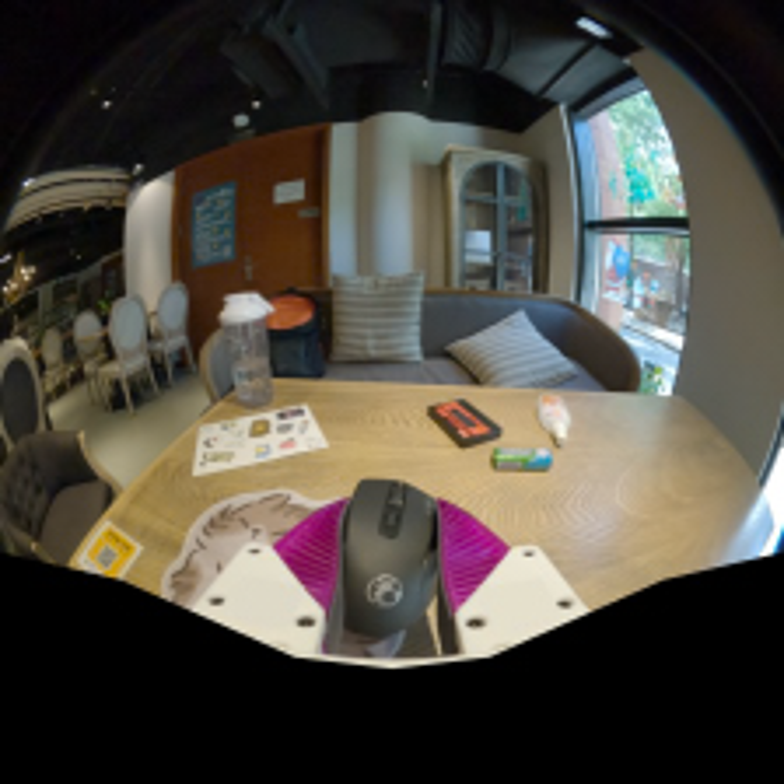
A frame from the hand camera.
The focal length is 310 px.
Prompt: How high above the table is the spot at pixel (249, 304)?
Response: Its height is 0.206 metres.

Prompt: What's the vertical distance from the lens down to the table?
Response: It's 0.268 metres up.

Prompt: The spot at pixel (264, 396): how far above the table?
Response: Its height is 0.021 metres.

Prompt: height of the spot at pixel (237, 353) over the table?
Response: It's 0.119 metres up.

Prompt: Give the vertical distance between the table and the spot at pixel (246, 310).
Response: It's 0.197 metres up.

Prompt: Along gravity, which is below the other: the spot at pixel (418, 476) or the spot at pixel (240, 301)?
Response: The spot at pixel (418, 476) is lower.

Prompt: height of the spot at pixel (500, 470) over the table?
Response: Its height is 0.000 metres.

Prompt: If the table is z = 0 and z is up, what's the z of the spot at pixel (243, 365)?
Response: It's 0.093 metres up.

